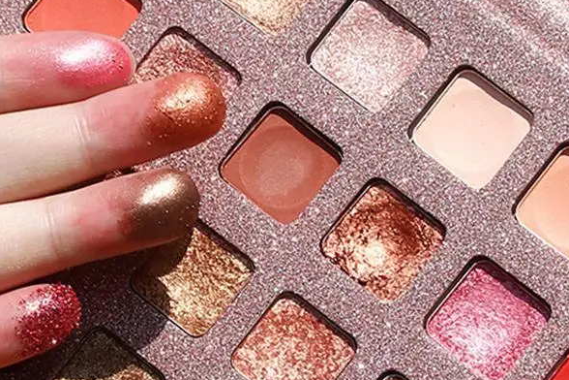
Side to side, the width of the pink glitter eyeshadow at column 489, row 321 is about 0.7 inches.
